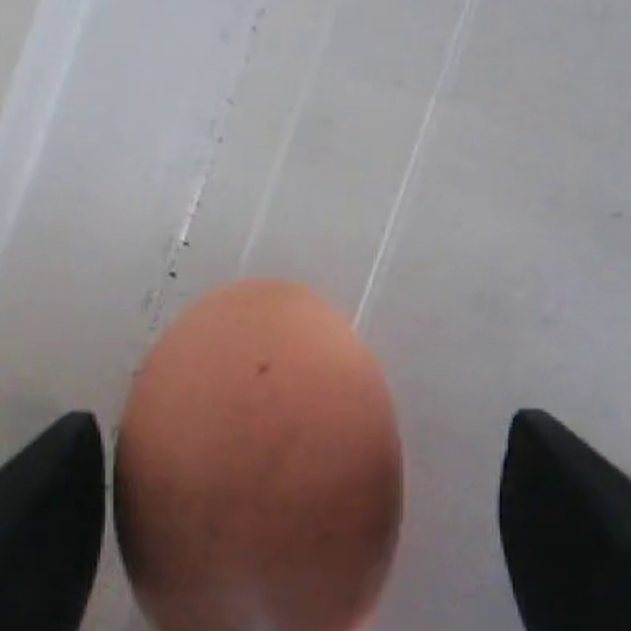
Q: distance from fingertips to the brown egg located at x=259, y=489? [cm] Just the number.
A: 1.8
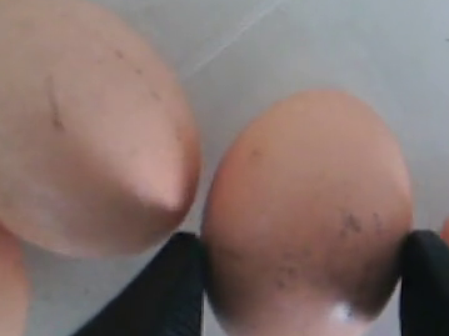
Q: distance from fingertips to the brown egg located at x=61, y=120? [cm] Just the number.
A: 5.4
